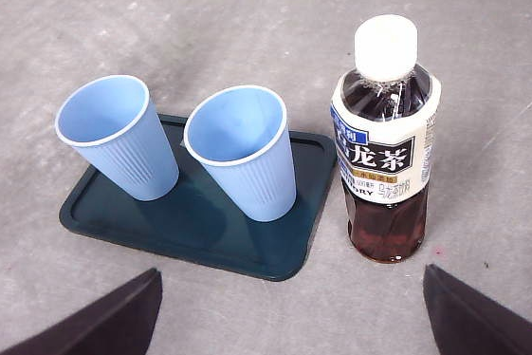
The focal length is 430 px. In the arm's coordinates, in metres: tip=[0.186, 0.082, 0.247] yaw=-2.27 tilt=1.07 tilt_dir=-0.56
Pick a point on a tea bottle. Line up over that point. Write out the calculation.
Tea bottle: pixel (386, 151)
Where the gripper would land: below the image
Offset right in the image ≈ 0.036 m
Offset up in the image ≈ 0.107 m
Image right, in the arm's axes = (cos(yaw), sin(yaw)) = (cos(-2.27), sin(-2.27)) = (-0.644, -0.765)
Image up, in the arm's axes = (-sin(yaw), cos(yaw)) = (0.765, -0.644)
Move = offset right * image right + offset up * image up = 0.036 * (-0.644, -0.765) + 0.107 * (0.765, -0.644) = (0.059, -0.096) m
Target = tip + move = (0.186, 0.082) + (0.059, -0.096) = (0.245, -0.014) m
Length of the move = sqrt(0.059^2 + (-0.096)^2) = 0.113 m
Already lined up (within 0.02 m)? 0.113 >= 0.02, so no
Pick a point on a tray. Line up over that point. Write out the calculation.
Tray: pixel (200, 227)
Where the gripper would land: below the image
Offset right in the image ≈ -0.142 m
Offset up in the image ≈ 0.167 m
Image right, in the arm's axes = (cos(yaw), sin(yaw)) = (cos(-2.27), sin(-2.27)) = (-0.644, -0.765)
Image up, in the arm's axes = (-sin(yaw), cos(yaw)) = (0.765, -0.644)
Move = offset right * image right + offset up * image up = -0.142 * (-0.644, -0.765) + 0.167 * (0.765, -0.644) = (0.219, 0.001) m
Target = tip + move = (0.186, 0.082) + (0.219, 0.001) = (0.405, 0.083) m
Length of the move = sqrt(0.219^2 + 0.001^2) = 0.219 m
Already lined up (within 0.02 m)? 0.219 >= 0.02, so no
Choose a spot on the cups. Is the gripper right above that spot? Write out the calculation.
Cups: pixel (119, 137)
Where the gripper would land: below the image
Offset right in the image ≈ -0.171 m
Offset up in the image ≈ 0.193 m
Image right, in the arm's axes = (cos(yaw), sin(yaw)) = (cos(-2.27), sin(-2.27)) = (-0.644, -0.765)
Image up, in the arm's axes = (-sin(yaw), cos(yaw)) = (0.765, -0.644)
Move = offset right * image right + offset up * image up = -0.171 * (-0.644, -0.765) + 0.193 * (0.765, -0.644) = (0.258, 0.007) m
Target = tip + move = (0.186, 0.082) + (0.258, 0.007) = (0.444, 0.089) m
Length of the move = sqrt(0.258^2 + 0.007^2) = 0.258 m
Lined up (within 0.02 m)? 0.258 >= 0.02, so no
